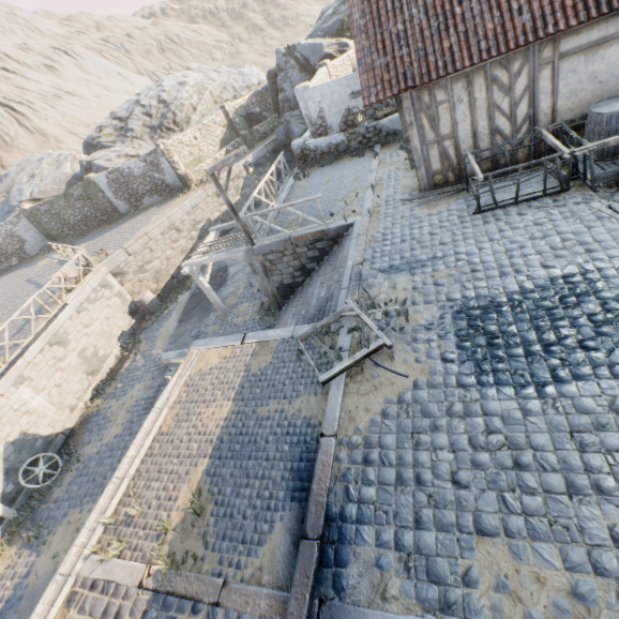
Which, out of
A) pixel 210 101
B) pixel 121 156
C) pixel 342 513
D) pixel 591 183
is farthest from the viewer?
pixel 210 101

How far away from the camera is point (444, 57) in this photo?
7.91 metres

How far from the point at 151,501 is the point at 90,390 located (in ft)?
37.5

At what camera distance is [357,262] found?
892 centimetres

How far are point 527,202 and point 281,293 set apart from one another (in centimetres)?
882

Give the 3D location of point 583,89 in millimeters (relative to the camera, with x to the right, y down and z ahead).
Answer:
(6438, -5180, 7710)

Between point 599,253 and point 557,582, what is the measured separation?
5425 millimetres

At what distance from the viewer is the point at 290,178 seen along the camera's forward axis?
637 inches

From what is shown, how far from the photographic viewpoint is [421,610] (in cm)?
380

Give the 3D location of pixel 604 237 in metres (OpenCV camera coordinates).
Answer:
(5.65, -1.39, 6.38)

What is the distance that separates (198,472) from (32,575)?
8310mm

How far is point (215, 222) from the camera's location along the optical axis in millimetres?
22049

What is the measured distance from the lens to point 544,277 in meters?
6.26

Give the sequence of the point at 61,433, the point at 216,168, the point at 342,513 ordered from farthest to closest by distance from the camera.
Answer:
the point at 61,433 > the point at 216,168 > the point at 342,513

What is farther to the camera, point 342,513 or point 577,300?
point 577,300

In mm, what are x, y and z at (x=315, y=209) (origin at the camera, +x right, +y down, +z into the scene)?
(235, -3753, 12634)

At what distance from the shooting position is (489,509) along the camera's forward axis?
4173mm

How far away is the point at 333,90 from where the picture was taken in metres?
14.5

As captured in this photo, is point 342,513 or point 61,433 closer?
point 342,513

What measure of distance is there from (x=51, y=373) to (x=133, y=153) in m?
19.0

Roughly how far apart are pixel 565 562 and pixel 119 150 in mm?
32471

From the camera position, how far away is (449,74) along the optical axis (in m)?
7.93

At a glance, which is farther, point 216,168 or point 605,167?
point 216,168
